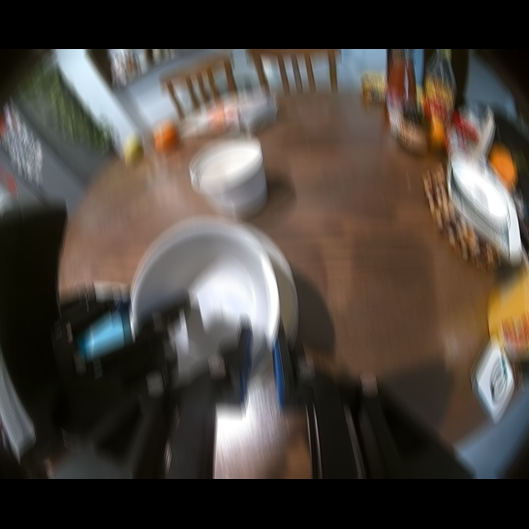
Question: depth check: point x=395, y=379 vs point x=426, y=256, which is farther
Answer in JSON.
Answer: {"result": "point x=426, y=256"}

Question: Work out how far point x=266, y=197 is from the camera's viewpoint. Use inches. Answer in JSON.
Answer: {"result_in": 9.7}

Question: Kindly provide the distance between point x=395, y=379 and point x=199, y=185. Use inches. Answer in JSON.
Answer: {"result_in": 10.6}

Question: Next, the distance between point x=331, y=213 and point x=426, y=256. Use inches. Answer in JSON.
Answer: {"result_in": 4.9}

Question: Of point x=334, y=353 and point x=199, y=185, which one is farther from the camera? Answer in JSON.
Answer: {"result": "point x=199, y=185"}

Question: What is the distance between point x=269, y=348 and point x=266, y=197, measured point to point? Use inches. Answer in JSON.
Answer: {"result_in": 7.7}

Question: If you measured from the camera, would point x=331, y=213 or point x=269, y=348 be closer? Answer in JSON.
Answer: {"result": "point x=269, y=348"}

